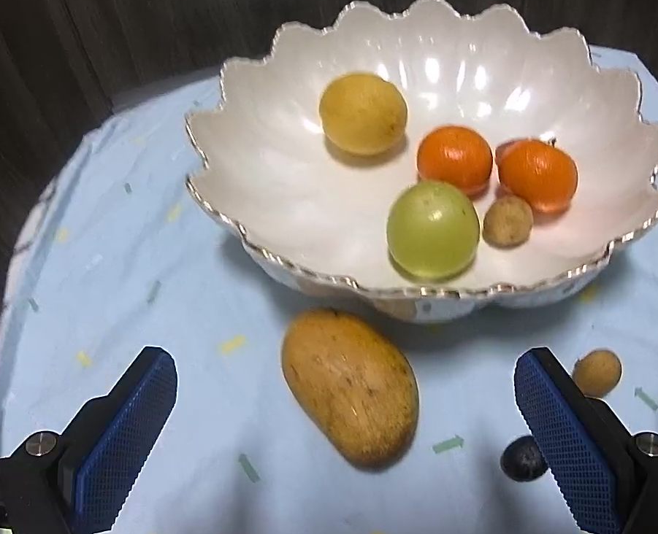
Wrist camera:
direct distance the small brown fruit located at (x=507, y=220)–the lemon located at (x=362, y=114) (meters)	0.106
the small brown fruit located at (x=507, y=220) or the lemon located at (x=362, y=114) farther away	lemon
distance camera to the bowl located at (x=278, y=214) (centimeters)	25.9
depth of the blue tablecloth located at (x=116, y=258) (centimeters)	27.0
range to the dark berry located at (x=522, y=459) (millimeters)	163
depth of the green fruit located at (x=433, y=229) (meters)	0.204
